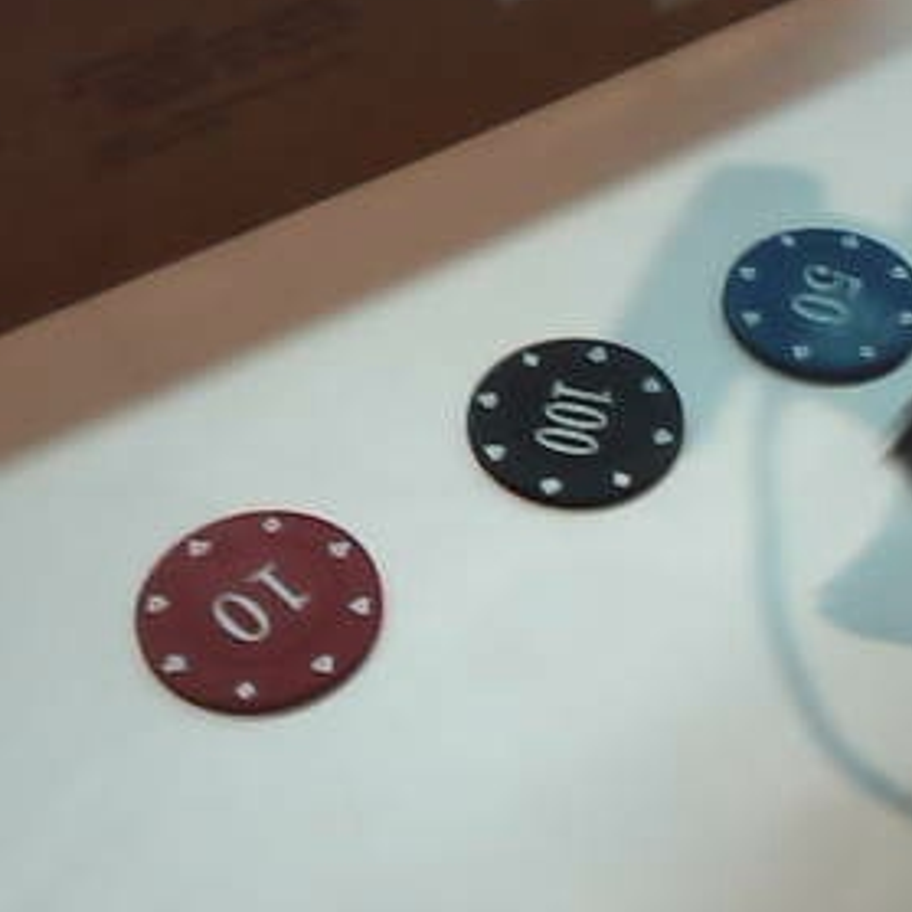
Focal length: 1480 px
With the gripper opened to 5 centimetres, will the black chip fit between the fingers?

Yes.

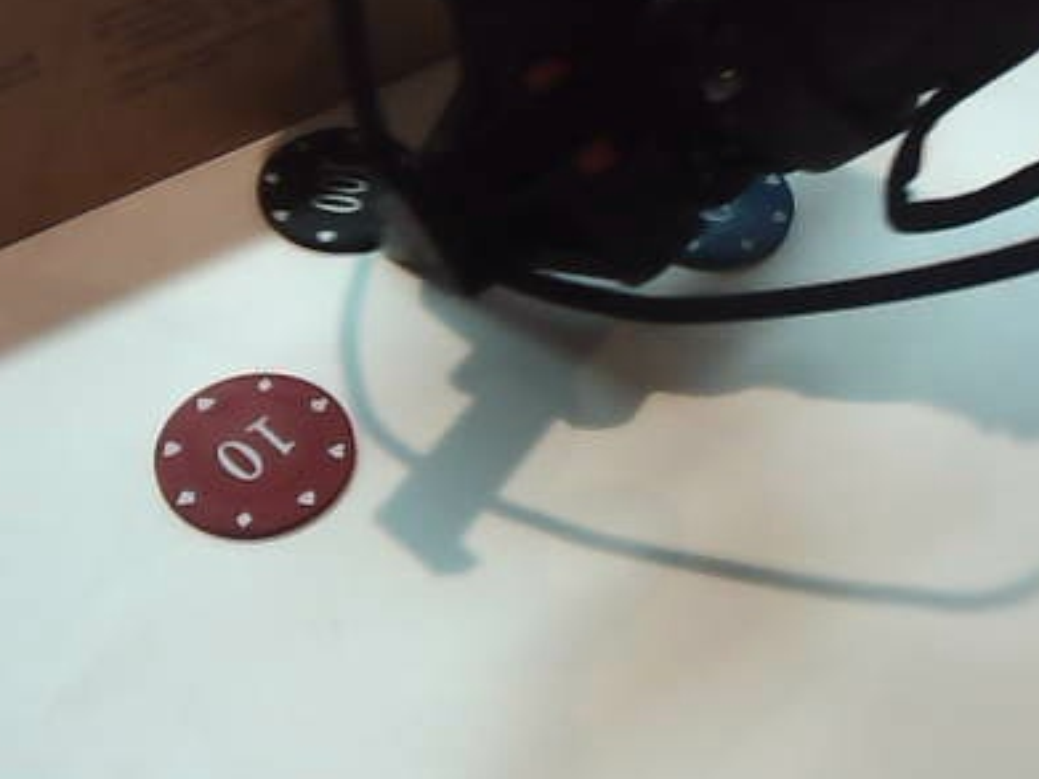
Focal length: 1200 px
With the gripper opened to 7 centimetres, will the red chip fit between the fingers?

Yes.

